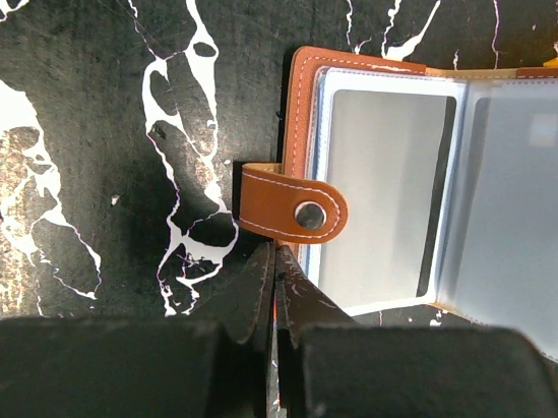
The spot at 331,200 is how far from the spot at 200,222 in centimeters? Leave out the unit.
4.9
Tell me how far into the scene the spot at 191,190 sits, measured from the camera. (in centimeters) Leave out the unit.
13.7
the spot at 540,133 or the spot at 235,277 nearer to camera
spot at 235,277
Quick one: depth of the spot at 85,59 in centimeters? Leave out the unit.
11.7
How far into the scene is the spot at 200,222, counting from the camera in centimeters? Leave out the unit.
14.1
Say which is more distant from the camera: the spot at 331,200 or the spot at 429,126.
spot at 429,126
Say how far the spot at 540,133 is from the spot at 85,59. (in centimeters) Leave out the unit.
15.1
